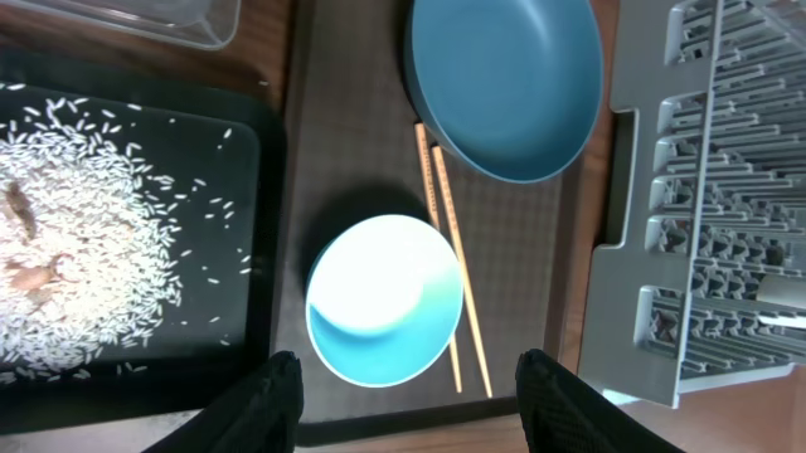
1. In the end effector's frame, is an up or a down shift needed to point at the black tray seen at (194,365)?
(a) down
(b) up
(a) down
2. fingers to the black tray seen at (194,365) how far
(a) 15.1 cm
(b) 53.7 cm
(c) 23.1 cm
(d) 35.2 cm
(c) 23.1 cm
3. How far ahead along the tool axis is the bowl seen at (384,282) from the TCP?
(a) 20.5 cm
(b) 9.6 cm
(a) 20.5 cm
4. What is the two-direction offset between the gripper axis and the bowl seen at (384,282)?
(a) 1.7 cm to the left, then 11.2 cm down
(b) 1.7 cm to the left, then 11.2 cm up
(a) 1.7 cm to the left, then 11.2 cm down
